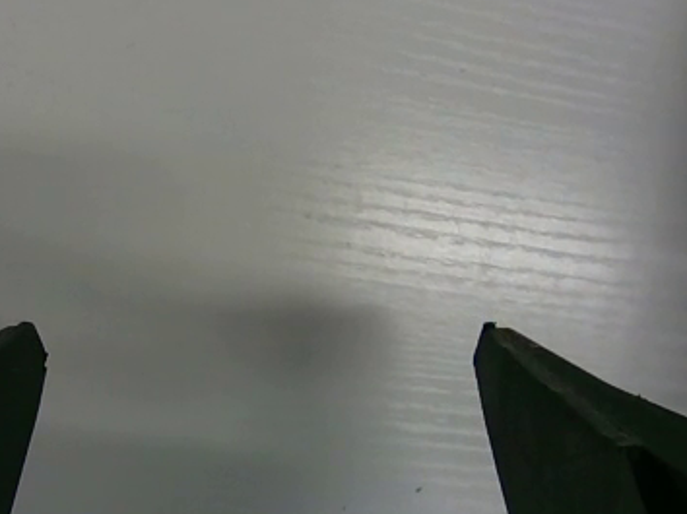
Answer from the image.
The image puts the spot at pixel x=235, y=419 at a depth of 19.2 cm.
The image puts the spot at pixel x=567, y=136 at a depth of 20.3 cm.
The image puts the spot at pixel x=604, y=483 at a depth of 9.4 cm.
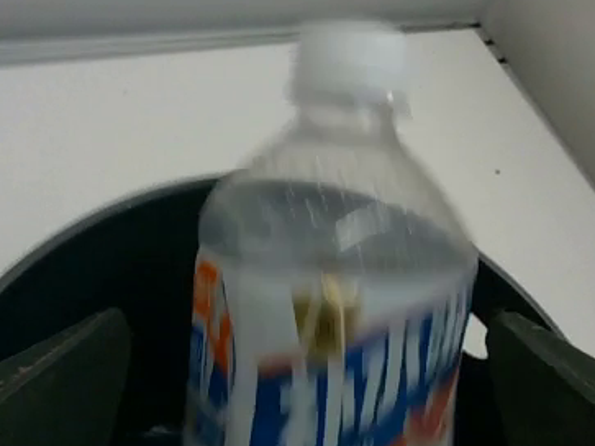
The image puts the spot at pixel x=89, y=81 at a depth of 52.7 cm.
The image puts the spot at pixel x=582, y=209 at a depth of 60.7 cm.
The image puts the spot at pixel x=476, y=158 at a depth of 60.6 cm.
